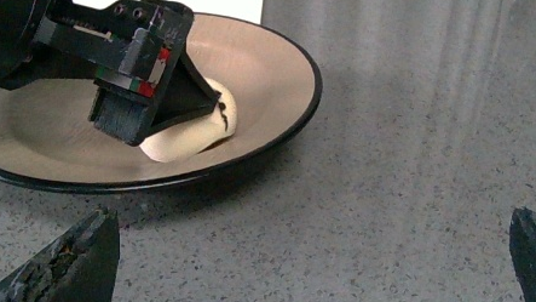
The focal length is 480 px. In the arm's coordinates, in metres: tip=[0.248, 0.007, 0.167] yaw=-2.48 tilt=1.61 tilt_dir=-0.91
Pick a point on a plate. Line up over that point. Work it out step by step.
Plate: at (29, 137)
Where the gripper would land: below the picture
Offset right in the picture ≈ -0.144 m
Offset up in the picture ≈ 0.157 m
Picture right, in the arm's axes = (cos(yaw), sin(yaw)) = (cos(-2.48), sin(-2.48)) = (-0.789, -0.614)
Picture up, in the arm's axes = (-sin(yaw), cos(yaw)) = (0.614, -0.789)
Move = offset right × picture right + offset up × picture up = -0.144 × (-0.789, -0.614) + 0.157 × (0.614, -0.789) = (0.210, -0.035) m
Goal = tip + move = (0.248, 0.007) + (0.210, -0.035) = (0.458, -0.028) m
Length of the move = √(0.210² + (-0.035)²) = 0.213 m
Lined up to begin with (within 0.02 m)? 0.213 ≥ 0.02, so no
